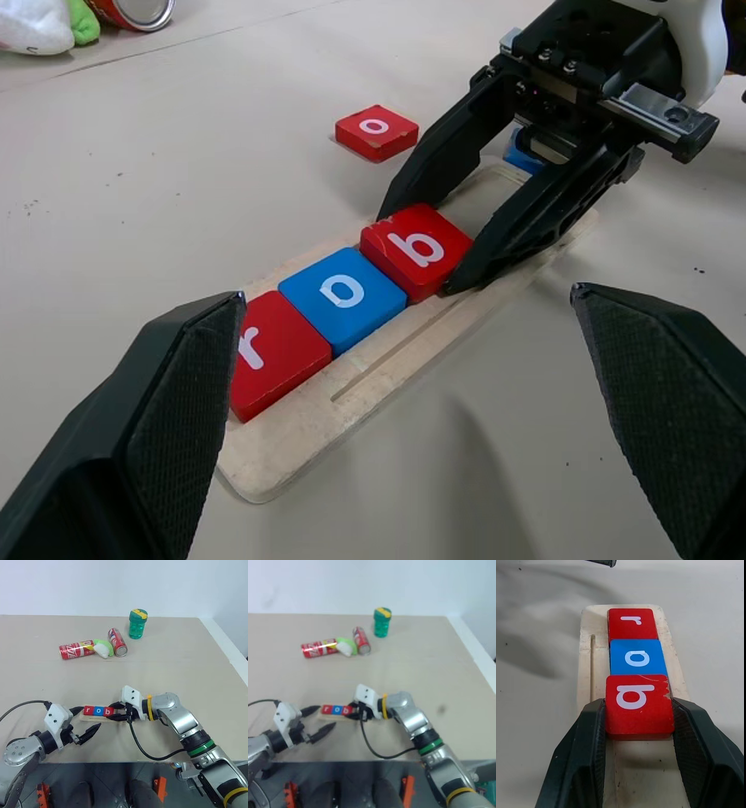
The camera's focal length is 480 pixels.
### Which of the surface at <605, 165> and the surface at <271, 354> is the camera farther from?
The surface at <605, 165>.

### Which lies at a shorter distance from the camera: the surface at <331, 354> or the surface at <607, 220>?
The surface at <331, 354>.

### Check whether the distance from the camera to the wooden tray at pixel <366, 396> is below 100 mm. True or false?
False.

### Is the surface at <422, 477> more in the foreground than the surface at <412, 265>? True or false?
True.

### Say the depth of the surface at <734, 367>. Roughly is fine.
About 65 mm.

